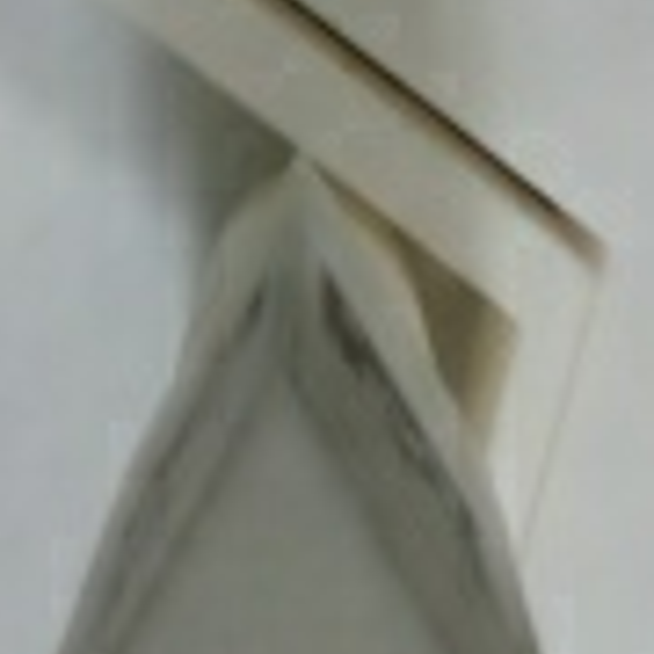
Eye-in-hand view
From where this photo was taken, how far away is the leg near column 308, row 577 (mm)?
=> 69 mm
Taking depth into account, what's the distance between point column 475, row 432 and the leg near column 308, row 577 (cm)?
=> 6.7 cm
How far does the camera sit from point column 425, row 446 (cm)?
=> 10.0 cm
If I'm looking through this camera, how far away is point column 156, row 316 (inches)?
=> 6.2 in
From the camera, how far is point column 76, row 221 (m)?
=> 0.156 m
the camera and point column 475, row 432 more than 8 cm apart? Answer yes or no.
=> yes
